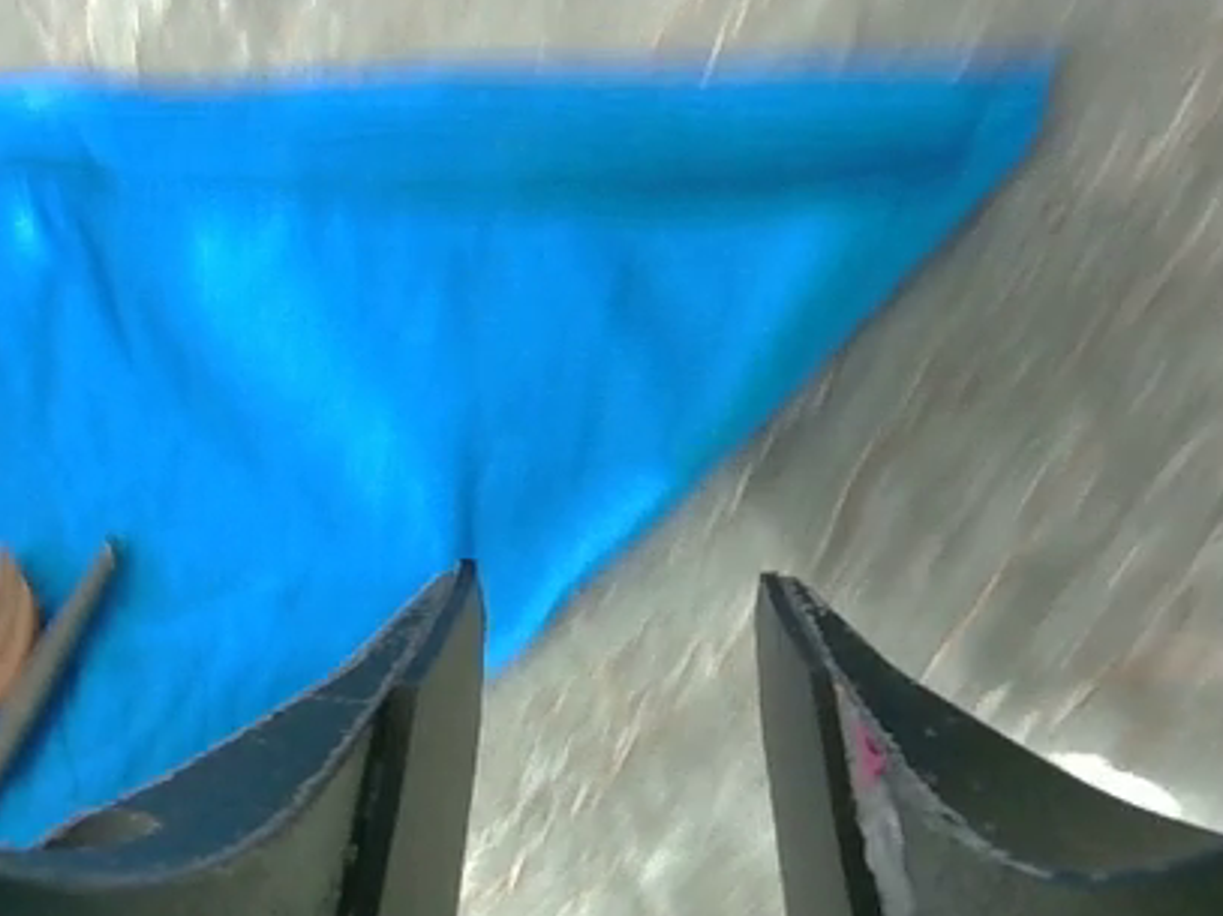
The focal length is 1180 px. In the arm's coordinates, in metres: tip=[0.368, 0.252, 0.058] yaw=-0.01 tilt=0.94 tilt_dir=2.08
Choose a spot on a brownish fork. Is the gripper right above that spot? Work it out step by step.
Brownish fork: pixel (1, 626)
Spot straight below the gripper: (780, 552)
Offset right in the image ≈ -0.224 m
Offset up in the image ≈ -0.040 m
Image right, in the arm's axes = (cos(yaw), sin(yaw)) = (cos(-0.01), sin(-0.01)) = (1.000, -0.010)
Image up, in the arm's axes = (-sin(yaw), cos(yaw)) = (0.010, 1.000)
Move = offset right × image right + offset up × image up = -0.224 × (1.000, -0.010) + (-0.040) × (0.010, 1.000) = (-0.224, -0.038) m
New position = tip + move = (0.368, 0.252) + (-0.224, -0.038) = (0.144, 0.214) m
Distance to move = √((-0.224)² + (-0.038)²) = 0.227 m
Lined up (within 0.02 m)? 0.227 ≥ 0.02, so no
